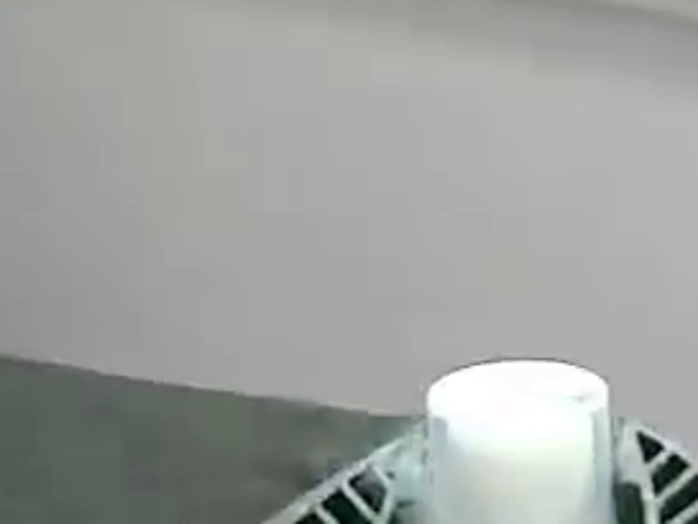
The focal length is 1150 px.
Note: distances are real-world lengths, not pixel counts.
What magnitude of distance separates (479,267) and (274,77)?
5.10 inches

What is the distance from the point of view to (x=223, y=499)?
1.721ft

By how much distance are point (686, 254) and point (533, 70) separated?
4.70 inches

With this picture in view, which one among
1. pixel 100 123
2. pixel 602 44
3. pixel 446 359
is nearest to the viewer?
pixel 602 44

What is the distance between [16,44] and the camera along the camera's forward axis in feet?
1.66

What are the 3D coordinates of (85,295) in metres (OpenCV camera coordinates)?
(-0.124, 0.016, 0.571)

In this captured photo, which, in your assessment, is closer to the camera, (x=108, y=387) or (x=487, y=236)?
(x=487, y=236)

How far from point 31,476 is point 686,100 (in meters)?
0.33

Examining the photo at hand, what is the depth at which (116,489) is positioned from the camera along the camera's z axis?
1.717 ft

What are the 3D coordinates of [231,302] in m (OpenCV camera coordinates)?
(-0.056, 0.020, 0.566)

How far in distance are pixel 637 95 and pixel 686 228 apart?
0.07 metres

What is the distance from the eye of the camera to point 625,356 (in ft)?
1.84

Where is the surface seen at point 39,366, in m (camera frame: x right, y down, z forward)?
(-0.150, 0.052, 0.588)

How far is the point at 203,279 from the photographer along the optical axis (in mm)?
560

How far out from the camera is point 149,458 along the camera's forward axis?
1.779 ft

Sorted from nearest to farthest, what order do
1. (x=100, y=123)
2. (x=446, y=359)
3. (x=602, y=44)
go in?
(x=602, y=44) → (x=100, y=123) → (x=446, y=359)

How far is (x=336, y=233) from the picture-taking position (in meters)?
0.54

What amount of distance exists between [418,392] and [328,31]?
0.636ft

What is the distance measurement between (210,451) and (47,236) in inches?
4.90

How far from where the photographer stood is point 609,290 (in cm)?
54.3

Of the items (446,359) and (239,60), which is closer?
(239,60)

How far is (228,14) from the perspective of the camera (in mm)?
487

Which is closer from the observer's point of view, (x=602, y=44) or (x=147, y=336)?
(x=602, y=44)
